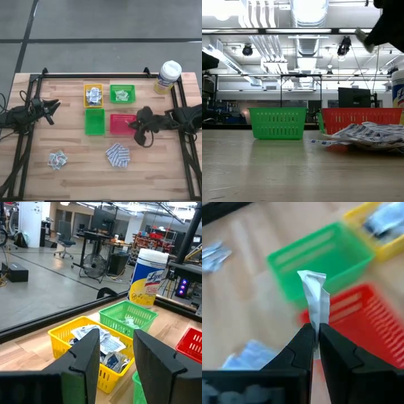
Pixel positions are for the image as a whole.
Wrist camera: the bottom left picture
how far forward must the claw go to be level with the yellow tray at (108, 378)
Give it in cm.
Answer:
15.0
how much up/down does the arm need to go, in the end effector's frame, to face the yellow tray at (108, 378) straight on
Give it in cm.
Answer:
16.7 down
